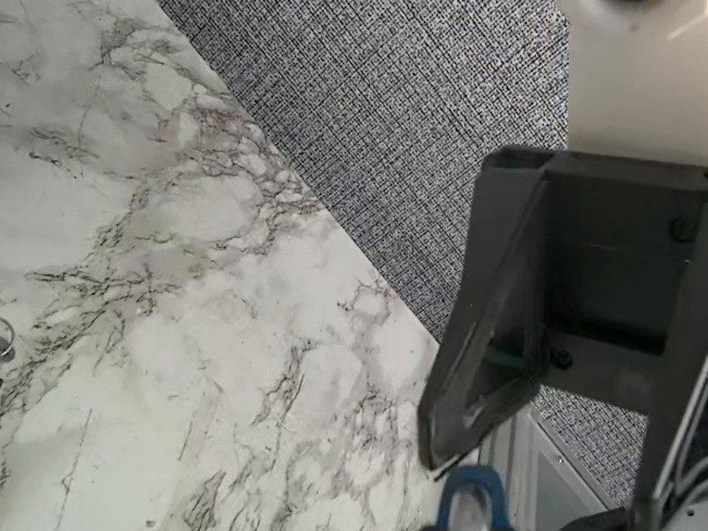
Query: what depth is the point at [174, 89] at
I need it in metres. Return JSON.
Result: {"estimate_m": 0.571}
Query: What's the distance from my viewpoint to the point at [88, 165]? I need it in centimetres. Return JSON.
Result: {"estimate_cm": 46.1}
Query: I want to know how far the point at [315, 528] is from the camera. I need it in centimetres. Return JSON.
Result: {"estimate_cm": 44.3}
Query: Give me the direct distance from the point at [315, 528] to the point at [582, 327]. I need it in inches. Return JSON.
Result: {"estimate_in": 12.2}
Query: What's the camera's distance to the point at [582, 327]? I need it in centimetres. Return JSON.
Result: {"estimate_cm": 18.5}
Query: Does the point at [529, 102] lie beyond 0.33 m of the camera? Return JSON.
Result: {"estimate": true}
